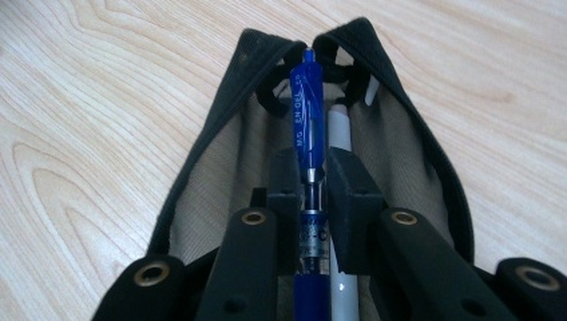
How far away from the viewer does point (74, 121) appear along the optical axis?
197mm

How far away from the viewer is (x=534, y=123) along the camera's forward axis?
170mm

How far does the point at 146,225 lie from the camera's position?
0.542 ft

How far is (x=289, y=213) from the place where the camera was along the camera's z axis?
79 mm

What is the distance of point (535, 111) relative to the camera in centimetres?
17.3

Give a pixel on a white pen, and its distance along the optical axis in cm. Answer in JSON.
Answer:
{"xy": [340, 126], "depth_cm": 16.8}

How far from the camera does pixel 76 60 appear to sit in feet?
0.717

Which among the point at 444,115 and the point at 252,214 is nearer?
the point at 252,214

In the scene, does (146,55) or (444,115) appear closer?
(444,115)

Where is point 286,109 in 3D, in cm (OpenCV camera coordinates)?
(0.2, -3.2, 18.2)

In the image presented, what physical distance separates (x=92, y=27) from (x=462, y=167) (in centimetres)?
28.5

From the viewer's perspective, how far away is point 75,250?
0.535 feet

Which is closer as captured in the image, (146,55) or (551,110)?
(551,110)

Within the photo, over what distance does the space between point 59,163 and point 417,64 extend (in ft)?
0.796

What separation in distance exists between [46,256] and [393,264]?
19.0 centimetres

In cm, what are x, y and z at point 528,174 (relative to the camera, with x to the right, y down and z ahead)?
(13.5, 0.8, 15.8)

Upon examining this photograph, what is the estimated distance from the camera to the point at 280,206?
79 mm

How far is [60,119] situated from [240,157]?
0.132m

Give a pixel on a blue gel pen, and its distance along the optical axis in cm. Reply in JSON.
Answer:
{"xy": [308, 114], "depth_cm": 10.9}
